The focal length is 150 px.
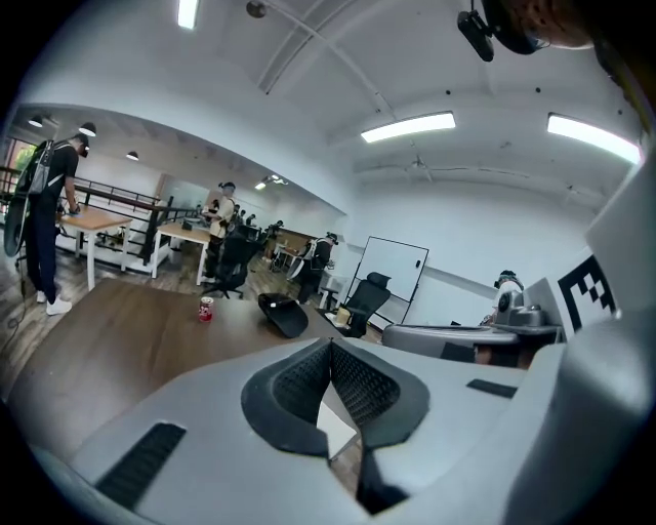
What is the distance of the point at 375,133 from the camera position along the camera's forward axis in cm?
160.4

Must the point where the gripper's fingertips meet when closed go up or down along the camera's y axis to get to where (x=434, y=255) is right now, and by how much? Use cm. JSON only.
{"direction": "up", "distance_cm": 14.3}

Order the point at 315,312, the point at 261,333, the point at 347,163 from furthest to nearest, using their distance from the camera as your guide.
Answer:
the point at 347,163 → the point at 315,312 → the point at 261,333

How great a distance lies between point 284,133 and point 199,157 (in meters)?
4.210

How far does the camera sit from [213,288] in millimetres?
1848

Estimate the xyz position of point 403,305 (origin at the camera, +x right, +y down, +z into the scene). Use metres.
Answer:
(1.236, 0.725, 2.362)

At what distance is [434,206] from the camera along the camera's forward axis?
2.300 metres

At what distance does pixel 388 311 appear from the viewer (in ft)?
8.274

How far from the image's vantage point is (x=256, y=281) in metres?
3.174

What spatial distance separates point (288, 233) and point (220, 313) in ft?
18.540

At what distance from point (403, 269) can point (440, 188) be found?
1623 mm

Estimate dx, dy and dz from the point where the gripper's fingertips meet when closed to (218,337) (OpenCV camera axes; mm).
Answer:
(-406, 224, 347)

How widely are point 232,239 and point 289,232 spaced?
4.394 metres

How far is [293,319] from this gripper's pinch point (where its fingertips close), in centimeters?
68.3

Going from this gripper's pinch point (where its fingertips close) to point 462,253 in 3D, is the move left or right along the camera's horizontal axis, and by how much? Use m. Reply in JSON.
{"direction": "right", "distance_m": 2.014}

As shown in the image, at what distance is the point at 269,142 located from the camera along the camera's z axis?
6.799 ft

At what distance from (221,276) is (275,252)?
342.0 cm

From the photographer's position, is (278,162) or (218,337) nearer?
(218,337)

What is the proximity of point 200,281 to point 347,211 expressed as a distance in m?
3.268

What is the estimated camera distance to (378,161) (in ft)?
9.170

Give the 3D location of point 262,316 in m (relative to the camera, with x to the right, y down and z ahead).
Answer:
(-0.333, 0.279, 0.723)

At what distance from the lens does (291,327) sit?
2.240ft

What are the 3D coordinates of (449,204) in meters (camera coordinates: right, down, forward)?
(2.019, -0.952, 2.112)

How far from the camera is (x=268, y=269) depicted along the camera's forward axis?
4.490 m

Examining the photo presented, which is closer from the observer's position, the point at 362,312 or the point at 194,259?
the point at 362,312

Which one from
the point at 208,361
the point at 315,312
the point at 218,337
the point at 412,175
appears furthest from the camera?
the point at 412,175

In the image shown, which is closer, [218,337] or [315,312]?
[218,337]
